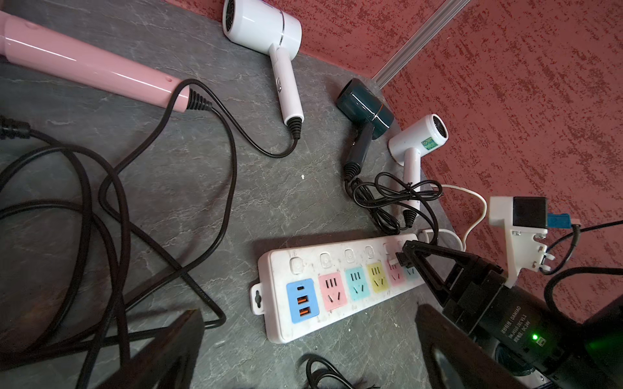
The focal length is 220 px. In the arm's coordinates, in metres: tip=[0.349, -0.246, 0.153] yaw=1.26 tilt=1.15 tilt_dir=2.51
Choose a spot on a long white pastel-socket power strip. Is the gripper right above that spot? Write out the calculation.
Long white pastel-socket power strip: pixel (321, 282)
Spot straight below the gripper: (217, 331)
Offset right in the image ≈ 0.093 m
Offset up in the image ≈ 0.044 m
Image right, in the arm's axes = (cos(yaw), sin(yaw)) = (cos(1.26), sin(1.26)) = (0.306, 0.952)
Image up, in the arm's axes = (-sin(yaw), cos(yaw)) = (-0.952, 0.306)
Move = offset right × image right + offset up × image up = 0.093 × (0.306, 0.952) + 0.044 × (-0.952, 0.306) = (-0.013, 0.102) m
Target = tip + move = (0.349, -0.246) + (-0.013, 0.102) = (0.336, -0.144) m
Distance to move = √((-0.013)² + 0.102²) = 0.103 m
Lined up (within 0.02 m)? 0.103 ≥ 0.02, so no
